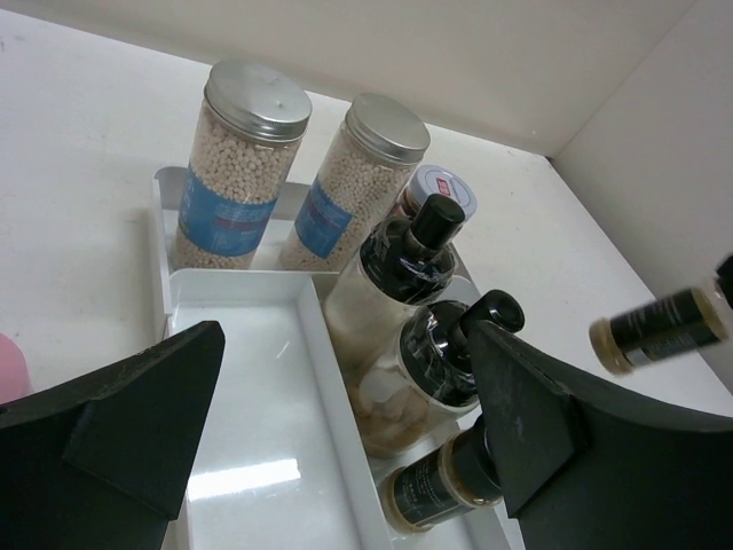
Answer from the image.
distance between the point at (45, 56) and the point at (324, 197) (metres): 0.32
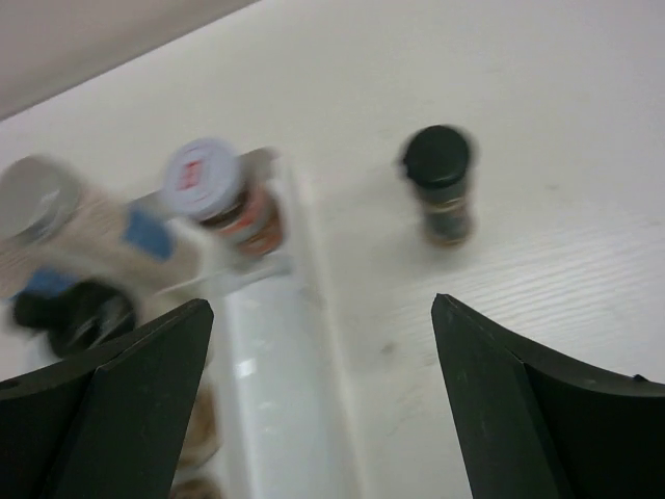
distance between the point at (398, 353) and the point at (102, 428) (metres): 0.24
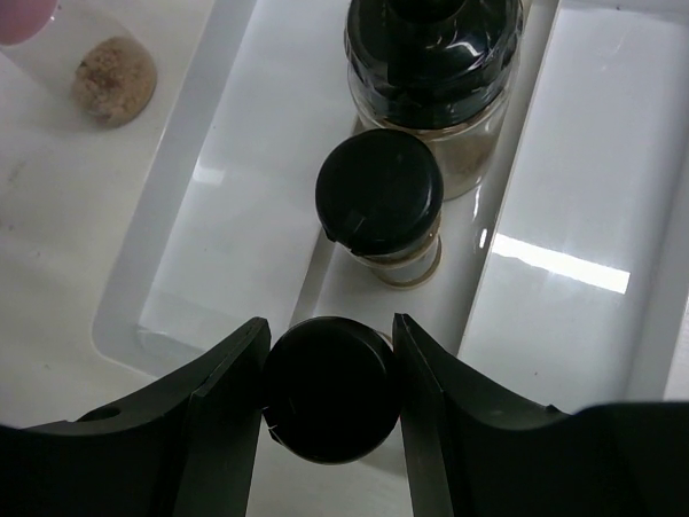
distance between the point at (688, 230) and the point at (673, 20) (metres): 0.11
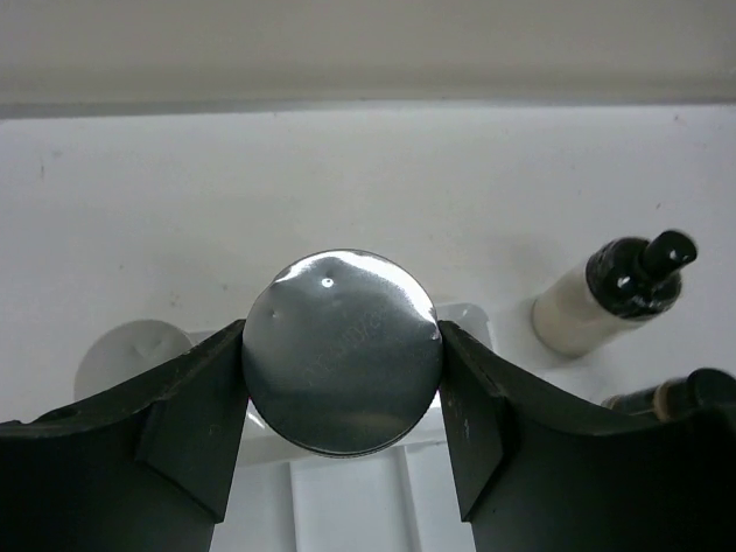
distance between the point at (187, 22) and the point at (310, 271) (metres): 0.39
